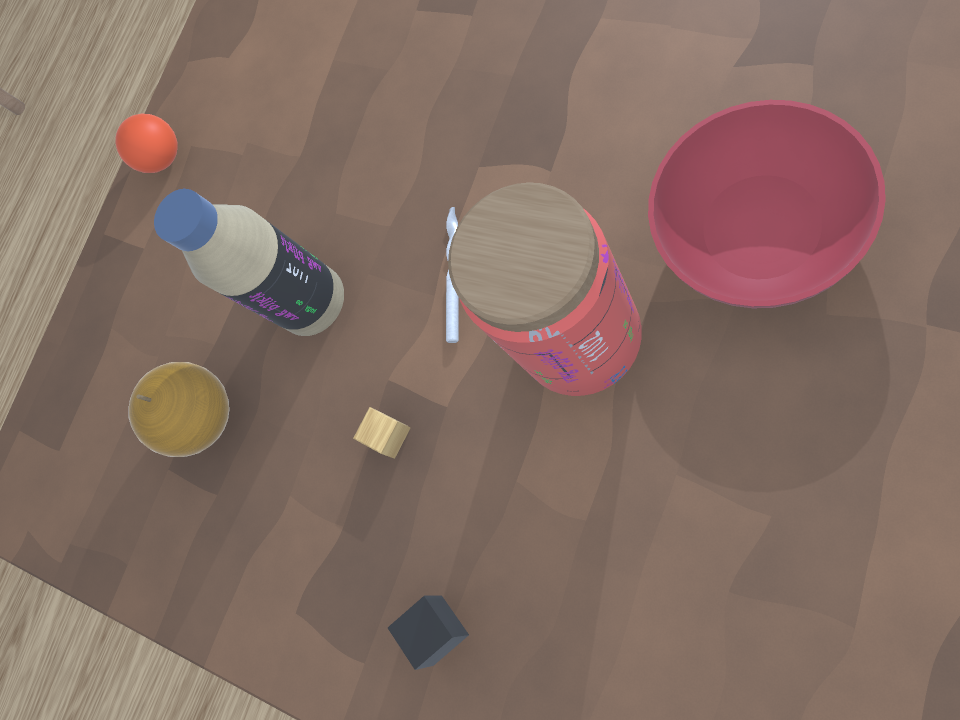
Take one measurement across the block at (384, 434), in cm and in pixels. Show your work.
Actual size ≈ 2.8 cm
Endpoints: (361, 422), (402, 443)
Apparent size = √((402 - 361)² + (443 - 422)²) = 46 px
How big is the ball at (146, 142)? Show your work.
Actual size ≈ 4.1 cm
Endpoints: (146, 114), (146, 172)
Apparent size = 172 - 114 = 58 px
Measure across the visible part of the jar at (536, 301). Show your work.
Actual size ≈ 6.8 cm
Endpoints: (496, 343), (603, 235)
Apparent size = √((603 - 496)² + (343 - 235)²) = 152 px
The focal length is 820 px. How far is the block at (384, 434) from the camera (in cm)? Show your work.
Depth = focal length × actual size / apparent size = 820 × 2.8 / 46 = 49.9 cm
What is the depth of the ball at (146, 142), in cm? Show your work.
Depth = focal length × actual size / apparent size = 820 × 4.1 / 58 = 58.0 cm
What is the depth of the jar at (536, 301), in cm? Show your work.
Depth = focal length × actual size / apparent size = 820 × 6.8 / 152 = 36.7 cm
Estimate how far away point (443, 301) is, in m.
0.518
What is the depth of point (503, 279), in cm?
35.7
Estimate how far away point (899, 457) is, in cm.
41.3
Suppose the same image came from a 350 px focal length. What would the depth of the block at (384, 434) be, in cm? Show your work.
Depth = focal length × actual size / apparent size = 350 × 2.8 / 46 = 21.3 cm
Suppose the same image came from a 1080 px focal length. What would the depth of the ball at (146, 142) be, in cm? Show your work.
Depth = focal length × actual size / apparent size = 1080 × 4.1 / 58 = 76.3 cm
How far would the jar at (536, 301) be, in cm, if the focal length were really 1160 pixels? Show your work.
Depth = focal length × actual size / apparent size = 1160 × 6.8 / 152 = 51.9 cm
